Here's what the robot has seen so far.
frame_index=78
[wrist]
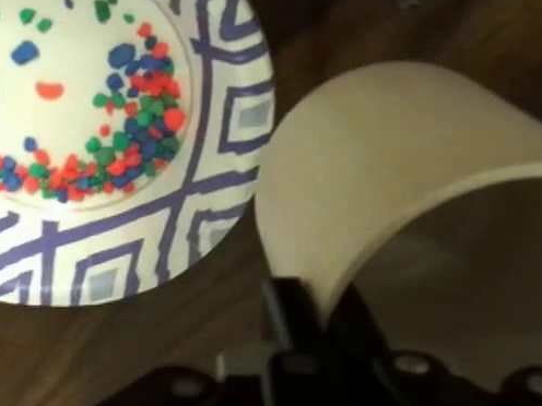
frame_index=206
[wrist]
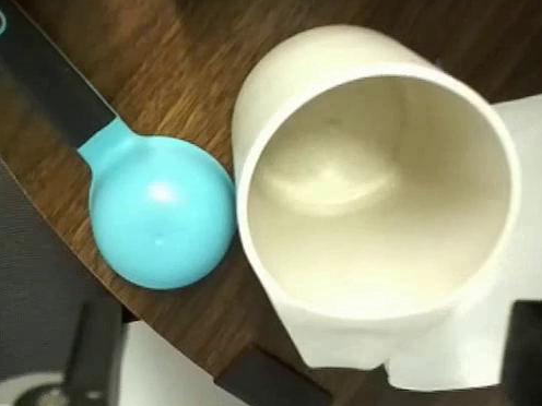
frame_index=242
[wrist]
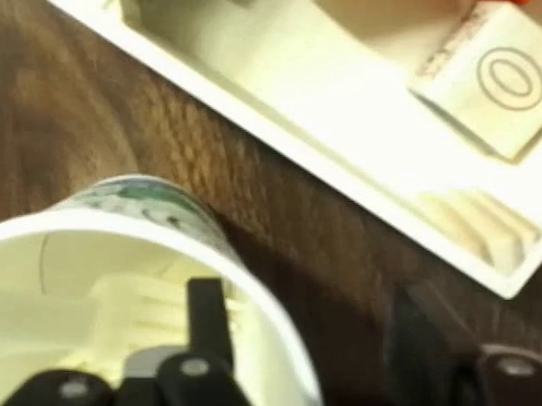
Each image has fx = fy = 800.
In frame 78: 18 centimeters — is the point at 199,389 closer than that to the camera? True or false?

True.

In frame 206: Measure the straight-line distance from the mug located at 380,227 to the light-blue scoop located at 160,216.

It's about 8.4 centimeters.

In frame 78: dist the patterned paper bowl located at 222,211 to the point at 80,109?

Close to 6.7 centimeters.

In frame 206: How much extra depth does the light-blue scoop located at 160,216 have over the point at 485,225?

5.4 centimeters behind.

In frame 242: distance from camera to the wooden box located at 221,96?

Roughly 18.3 centimeters.

